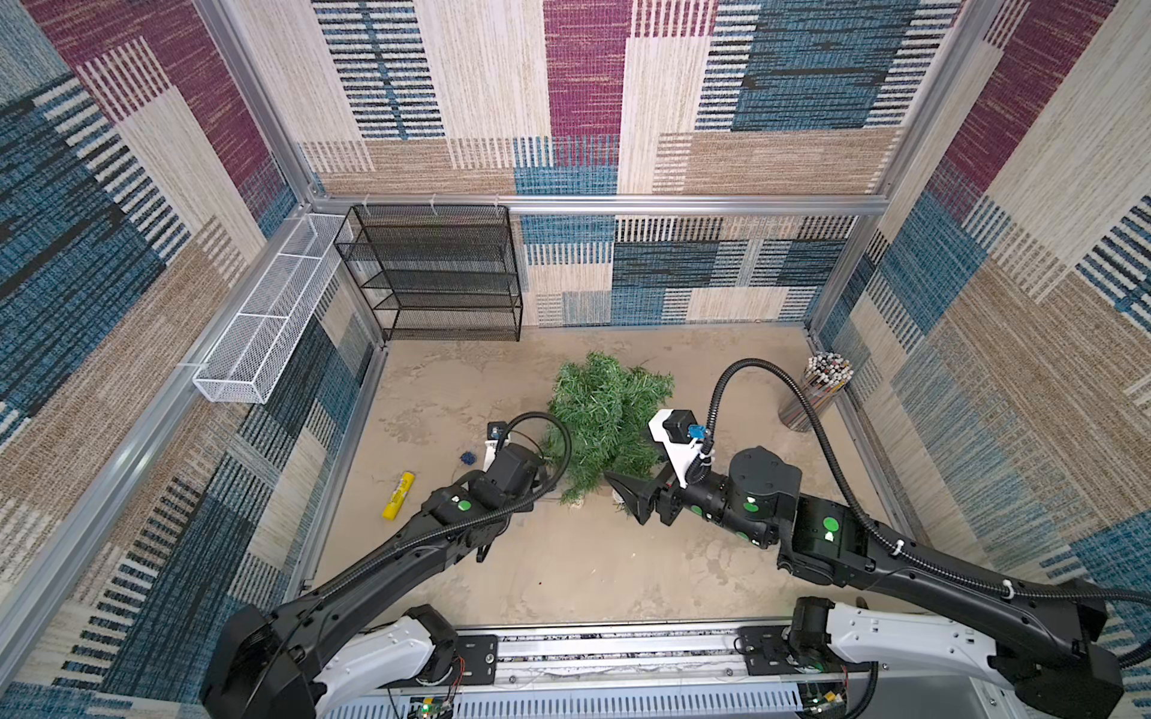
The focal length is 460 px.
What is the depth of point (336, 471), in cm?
103.0
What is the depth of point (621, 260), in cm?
111.8
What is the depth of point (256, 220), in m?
0.816
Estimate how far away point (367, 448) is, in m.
1.022
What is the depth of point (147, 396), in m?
0.600
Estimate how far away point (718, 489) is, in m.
0.537
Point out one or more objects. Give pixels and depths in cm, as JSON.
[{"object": "white wire mesh basket", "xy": [243, 368], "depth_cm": 70.9}, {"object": "aluminium base rail", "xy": [532, 674], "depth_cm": 73.9}, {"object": "black wire shelf rack", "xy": [424, 272], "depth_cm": 113.1}]
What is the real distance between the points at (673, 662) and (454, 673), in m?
0.358
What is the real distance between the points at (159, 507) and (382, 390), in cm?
52.7
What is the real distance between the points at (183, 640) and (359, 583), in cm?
42.2
